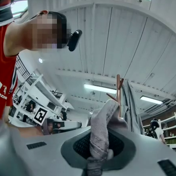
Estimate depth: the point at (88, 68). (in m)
1.92
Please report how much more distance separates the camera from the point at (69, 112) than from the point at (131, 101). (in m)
5.03
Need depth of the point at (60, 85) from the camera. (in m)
2.91
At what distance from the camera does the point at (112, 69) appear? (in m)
1.65
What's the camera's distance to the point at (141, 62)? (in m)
1.13
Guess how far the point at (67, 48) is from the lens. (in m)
1.62
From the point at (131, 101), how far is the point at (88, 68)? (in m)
1.77
